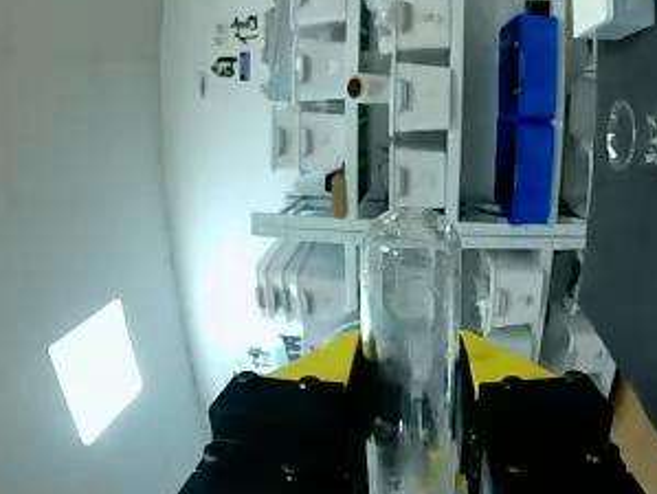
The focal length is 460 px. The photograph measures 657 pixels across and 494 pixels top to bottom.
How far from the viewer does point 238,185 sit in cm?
262.5

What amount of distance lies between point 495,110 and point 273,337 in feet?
6.21

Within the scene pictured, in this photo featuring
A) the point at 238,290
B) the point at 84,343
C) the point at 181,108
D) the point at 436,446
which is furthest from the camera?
the point at 238,290

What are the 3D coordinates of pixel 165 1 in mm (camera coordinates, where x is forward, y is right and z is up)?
(2366, -1033, 1391)

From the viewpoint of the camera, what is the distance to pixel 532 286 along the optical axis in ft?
5.90

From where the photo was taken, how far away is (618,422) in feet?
6.35

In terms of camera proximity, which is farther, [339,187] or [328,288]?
[328,288]

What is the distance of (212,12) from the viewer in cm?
233.1

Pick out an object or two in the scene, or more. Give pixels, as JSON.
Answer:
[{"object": "beaker", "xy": [651, 137]}]

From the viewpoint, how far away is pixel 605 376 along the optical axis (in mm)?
1961

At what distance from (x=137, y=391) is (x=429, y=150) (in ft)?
6.93

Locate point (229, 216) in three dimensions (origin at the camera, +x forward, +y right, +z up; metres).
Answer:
(2.700, -0.586, 0.168)

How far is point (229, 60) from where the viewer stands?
2402 mm

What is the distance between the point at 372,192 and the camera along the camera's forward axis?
2271 millimetres

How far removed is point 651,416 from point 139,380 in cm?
265.0

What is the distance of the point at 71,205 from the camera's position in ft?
6.51

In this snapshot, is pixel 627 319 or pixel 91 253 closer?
pixel 627 319

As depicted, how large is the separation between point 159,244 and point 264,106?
108.0 centimetres
